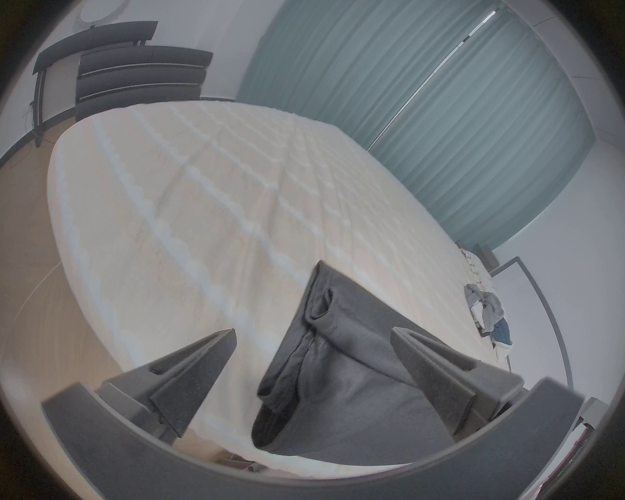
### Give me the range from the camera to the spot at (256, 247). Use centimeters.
16.8

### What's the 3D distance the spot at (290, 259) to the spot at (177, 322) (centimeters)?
12.3

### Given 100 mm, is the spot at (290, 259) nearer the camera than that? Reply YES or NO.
NO

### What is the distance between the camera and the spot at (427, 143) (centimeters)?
109.8

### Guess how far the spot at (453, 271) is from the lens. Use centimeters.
60.3

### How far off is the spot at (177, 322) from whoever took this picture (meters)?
0.095

